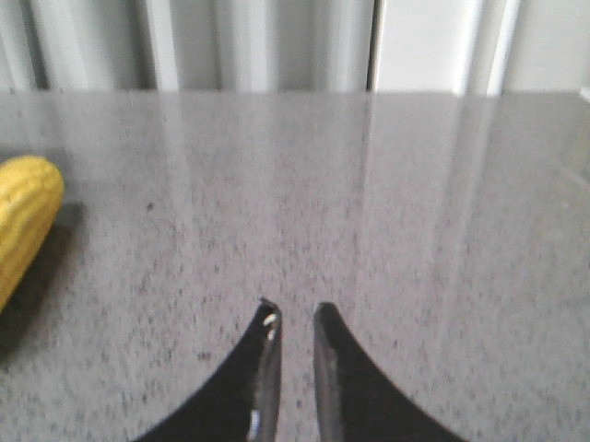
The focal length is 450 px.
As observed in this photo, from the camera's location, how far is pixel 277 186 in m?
0.37

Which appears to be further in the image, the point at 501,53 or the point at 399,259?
the point at 501,53

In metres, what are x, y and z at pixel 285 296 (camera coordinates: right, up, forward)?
(-0.007, -0.046, 0.242)

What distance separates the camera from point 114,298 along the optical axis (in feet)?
0.78

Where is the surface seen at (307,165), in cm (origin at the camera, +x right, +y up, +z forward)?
(0.8, 4.2, 40.8)

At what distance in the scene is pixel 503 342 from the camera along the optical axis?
0.706 feet

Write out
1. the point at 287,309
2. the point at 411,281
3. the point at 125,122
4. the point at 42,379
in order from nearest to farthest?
the point at 42,379, the point at 287,309, the point at 411,281, the point at 125,122

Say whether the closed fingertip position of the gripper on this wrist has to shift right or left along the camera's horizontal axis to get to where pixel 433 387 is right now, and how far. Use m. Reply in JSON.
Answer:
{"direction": "right", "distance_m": 0.056}

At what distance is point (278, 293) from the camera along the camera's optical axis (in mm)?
244

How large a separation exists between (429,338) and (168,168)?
0.27 m

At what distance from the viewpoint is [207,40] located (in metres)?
0.61

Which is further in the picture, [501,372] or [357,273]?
[357,273]

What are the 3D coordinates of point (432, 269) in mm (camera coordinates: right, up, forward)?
(79, -34, 268)

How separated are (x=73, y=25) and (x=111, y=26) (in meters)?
0.04

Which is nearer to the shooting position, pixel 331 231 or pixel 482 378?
pixel 482 378

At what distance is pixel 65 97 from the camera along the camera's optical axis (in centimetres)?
58.9

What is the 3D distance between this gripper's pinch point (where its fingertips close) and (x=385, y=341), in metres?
0.11

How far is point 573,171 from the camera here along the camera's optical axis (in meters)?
0.41

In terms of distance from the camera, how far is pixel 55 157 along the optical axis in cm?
40.9

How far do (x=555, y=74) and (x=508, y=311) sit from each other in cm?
59.0

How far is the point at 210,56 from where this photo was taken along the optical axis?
0.62m

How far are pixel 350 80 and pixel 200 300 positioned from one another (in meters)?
0.50

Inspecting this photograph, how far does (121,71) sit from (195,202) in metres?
0.36

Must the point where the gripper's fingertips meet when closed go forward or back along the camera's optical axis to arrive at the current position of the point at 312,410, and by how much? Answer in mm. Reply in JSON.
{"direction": "forward", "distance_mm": 63}

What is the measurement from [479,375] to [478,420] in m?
0.02

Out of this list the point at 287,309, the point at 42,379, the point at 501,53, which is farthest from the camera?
the point at 501,53

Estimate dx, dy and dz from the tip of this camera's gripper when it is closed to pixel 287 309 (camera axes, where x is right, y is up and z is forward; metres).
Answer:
(-0.007, -0.019, 0.115)
